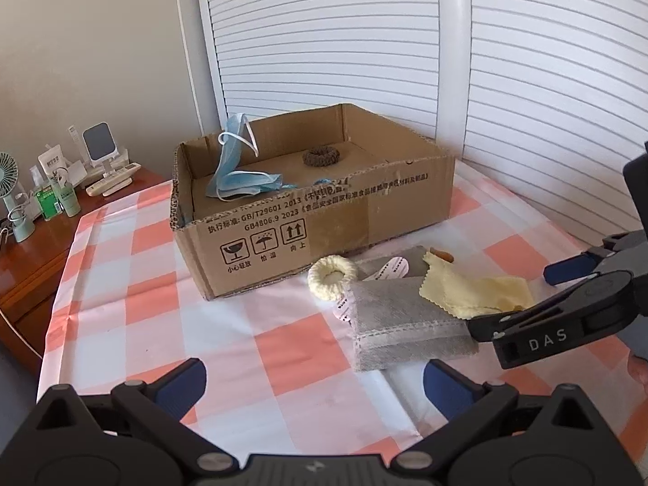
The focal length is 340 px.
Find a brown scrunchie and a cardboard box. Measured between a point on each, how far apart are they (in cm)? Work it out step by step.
Brown scrunchie: at (322, 156), depth ≈ 40.9 cm
Cardboard box: at (364, 222), depth ≈ 28.5 cm
Offset across the image ≈ 11.2 cm
Depth offset = 40.9 - 28.5 = 12.4 cm
Distance = √(offset across the image² + depth offset²) = √(11.2² + 12.4²) = 16.7 cm
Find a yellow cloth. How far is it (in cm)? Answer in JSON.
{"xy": [478, 293], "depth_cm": 21.0}
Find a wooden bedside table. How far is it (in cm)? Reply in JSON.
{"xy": [46, 249], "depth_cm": 49.1}
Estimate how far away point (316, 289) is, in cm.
26.2
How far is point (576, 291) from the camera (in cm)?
14.6
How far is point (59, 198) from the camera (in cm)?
53.6
